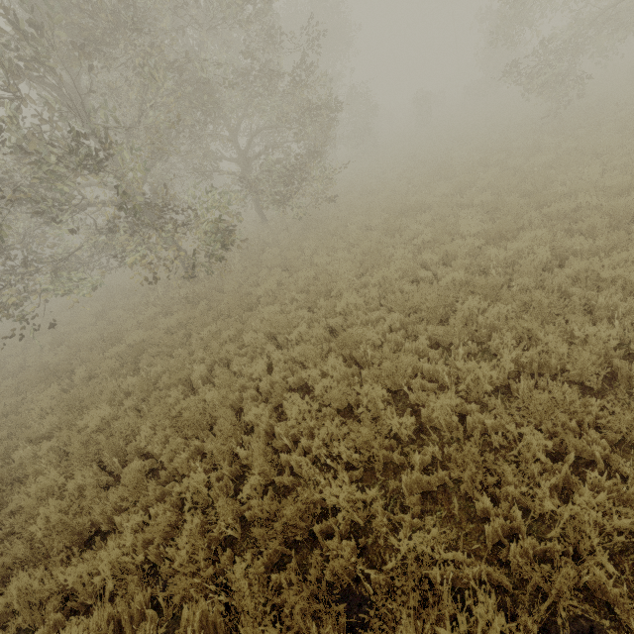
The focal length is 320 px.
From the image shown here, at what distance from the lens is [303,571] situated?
375 centimetres

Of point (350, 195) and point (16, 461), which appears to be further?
point (350, 195)

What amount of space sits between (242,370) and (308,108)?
1117 cm

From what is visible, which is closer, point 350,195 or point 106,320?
point 106,320

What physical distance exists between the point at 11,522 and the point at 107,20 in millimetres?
11252

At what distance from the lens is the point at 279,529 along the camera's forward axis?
12.4 feet

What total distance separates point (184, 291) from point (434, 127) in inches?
953

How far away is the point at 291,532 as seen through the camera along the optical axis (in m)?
3.94

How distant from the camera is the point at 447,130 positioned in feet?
73.2

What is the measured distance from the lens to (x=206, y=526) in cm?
435

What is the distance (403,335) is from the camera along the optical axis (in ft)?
21.4

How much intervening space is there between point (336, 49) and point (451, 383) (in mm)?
28395

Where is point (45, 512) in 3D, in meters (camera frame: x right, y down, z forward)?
(-4.44, 3.20, 5.18)

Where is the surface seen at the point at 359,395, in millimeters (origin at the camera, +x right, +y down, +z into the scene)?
(692, 1295, 5211)

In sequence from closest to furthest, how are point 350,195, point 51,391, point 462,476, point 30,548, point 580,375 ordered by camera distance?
point 462,476 < point 580,375 < point 30,548 < point 51,391 < point 350,195

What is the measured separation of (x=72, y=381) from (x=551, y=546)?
1295 centimetres

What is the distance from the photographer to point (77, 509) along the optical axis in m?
5.20

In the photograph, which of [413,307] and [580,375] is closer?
[580,375]

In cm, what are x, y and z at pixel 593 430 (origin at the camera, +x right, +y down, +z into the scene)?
(312, 128, 358)

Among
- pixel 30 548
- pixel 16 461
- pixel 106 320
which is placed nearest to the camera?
pixel 30 548

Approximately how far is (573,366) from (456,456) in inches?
87.4

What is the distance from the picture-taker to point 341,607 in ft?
9.77
